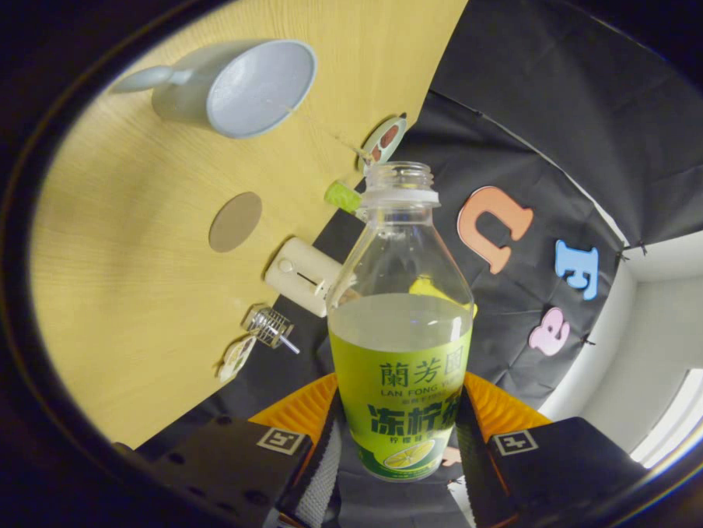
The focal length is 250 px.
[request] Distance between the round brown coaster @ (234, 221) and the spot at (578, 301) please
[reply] The straight-line distance between the round brown coaster @ (234, 221) and the spot at (578, 301) is 51.8 inches.
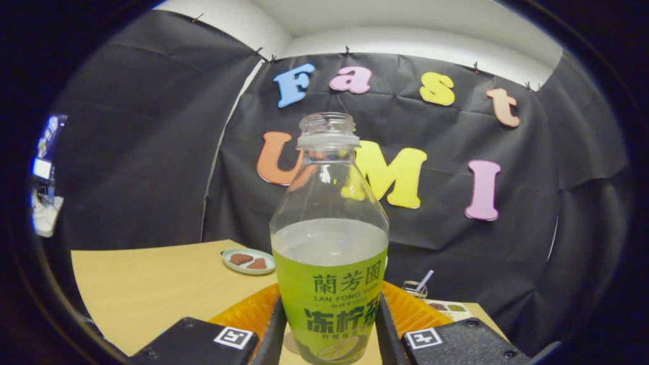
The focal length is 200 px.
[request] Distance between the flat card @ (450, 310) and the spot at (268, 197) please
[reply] The straight-line distance between the flat card @ (450, 310) and the spot at (268, 197) is 35.5 inches.
